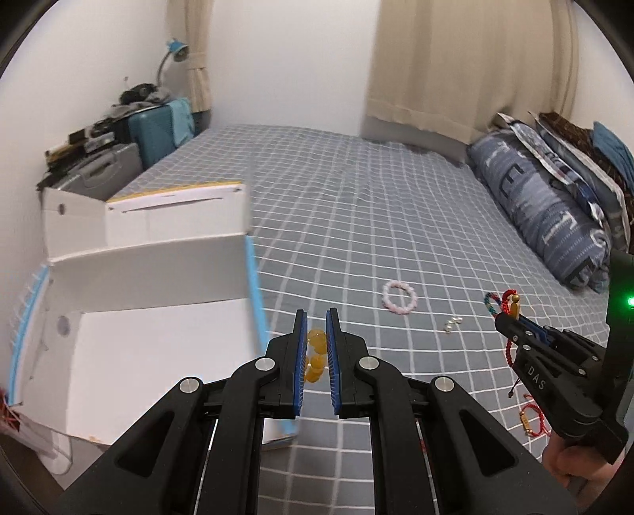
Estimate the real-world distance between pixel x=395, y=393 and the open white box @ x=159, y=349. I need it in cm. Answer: 33.1cm.
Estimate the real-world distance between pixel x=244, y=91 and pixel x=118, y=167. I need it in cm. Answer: 74.5cm.
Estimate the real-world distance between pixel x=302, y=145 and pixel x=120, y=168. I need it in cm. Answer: 78.0cm.
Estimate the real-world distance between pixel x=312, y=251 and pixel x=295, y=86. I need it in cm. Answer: 98.6cm.
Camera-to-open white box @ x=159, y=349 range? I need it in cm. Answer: 27.1cm.
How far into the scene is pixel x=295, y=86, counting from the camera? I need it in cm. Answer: 98.5cm.
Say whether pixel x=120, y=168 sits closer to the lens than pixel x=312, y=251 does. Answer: No.
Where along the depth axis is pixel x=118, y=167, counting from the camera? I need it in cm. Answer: 65.4cm.
